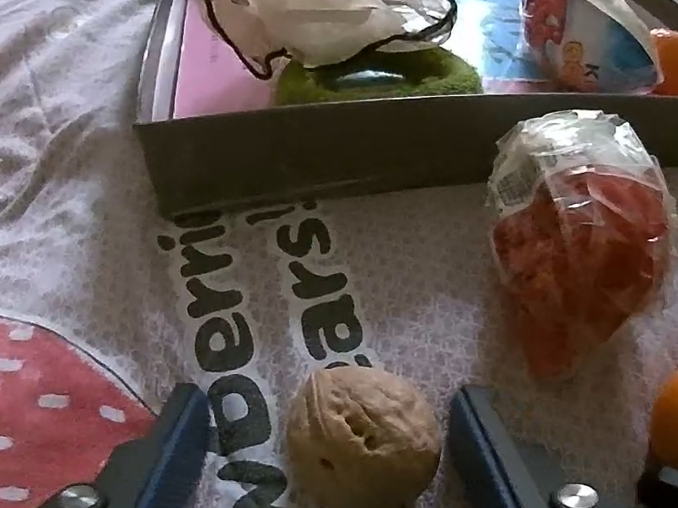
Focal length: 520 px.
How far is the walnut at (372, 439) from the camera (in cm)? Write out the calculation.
Actual span ≈ 3.2 cm
Edge pixels: (287, 451), (440, 431)
Span in pixels = √((440 - 287)² + (451 - 431)²) = 154 px
Distance from the camera = focal length × actual span / span in pixels = 520 × 3.2 / 154 = 10.8 cm
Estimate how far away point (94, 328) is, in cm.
13.6
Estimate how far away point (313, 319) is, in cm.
14.2
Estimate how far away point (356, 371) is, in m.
0.11
